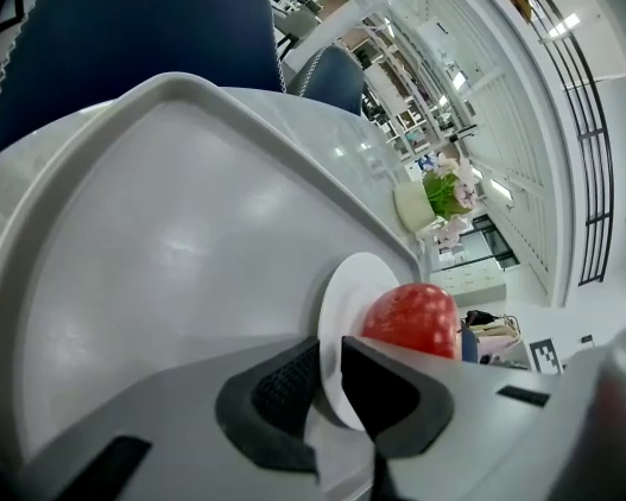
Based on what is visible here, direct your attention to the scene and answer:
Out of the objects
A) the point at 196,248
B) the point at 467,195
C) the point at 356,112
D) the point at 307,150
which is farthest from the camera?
the point at 356,112

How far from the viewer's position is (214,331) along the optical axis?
0.080 m

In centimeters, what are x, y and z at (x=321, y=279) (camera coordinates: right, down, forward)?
(0.6, 2.3, 14.0)

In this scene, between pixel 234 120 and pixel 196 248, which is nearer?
pixel 196 248

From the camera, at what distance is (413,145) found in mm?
2049

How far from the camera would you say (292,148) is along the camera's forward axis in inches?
5.37

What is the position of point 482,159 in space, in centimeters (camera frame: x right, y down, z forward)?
(445.3, -246.6, 328.0)

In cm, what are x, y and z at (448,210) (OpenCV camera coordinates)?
(28.7, -8.7, 31.8)

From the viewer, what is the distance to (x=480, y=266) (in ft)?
9.816

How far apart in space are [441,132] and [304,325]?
2.565 m

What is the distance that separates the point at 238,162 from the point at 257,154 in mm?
20

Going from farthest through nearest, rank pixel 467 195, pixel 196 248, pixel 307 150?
pixel 467 195 → pixel 307 150 → pixel 196 248

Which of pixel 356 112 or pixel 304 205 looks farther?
pixel 356 112

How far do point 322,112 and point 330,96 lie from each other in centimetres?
18.5

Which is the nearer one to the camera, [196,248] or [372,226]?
[196,248]

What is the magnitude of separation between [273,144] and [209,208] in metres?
0.075

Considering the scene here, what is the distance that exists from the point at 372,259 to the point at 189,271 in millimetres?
141

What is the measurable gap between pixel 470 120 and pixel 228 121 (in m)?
2.624

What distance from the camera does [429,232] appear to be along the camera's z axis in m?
0.378

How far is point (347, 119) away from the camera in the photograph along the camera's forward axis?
0.372m

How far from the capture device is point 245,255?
0.104 meters

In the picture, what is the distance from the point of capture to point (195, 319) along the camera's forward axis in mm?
76

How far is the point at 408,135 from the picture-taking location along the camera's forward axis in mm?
1937
